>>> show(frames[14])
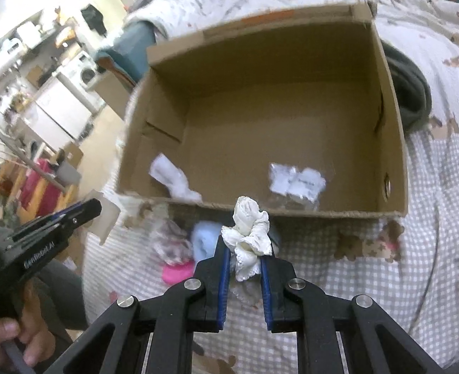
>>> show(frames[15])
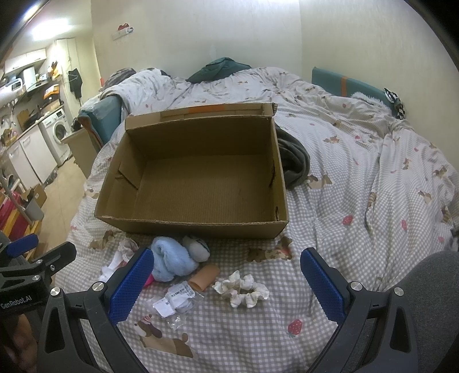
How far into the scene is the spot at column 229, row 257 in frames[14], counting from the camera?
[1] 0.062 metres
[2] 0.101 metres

2

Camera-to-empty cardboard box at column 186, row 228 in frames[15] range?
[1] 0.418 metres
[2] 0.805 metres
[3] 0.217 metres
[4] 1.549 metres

3

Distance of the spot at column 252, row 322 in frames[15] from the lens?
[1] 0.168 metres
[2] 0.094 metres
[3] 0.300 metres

1

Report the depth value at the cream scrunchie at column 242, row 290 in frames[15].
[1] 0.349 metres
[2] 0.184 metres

2

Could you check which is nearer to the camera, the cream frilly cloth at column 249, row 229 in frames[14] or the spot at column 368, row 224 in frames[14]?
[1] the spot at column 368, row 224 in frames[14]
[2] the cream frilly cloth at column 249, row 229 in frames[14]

2

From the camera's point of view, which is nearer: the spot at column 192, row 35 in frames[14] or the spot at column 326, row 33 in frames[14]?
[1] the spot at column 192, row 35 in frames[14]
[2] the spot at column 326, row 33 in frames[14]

2

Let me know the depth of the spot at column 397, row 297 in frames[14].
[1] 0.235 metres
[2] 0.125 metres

2

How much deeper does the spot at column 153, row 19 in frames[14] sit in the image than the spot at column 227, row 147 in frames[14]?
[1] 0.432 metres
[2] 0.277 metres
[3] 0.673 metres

2

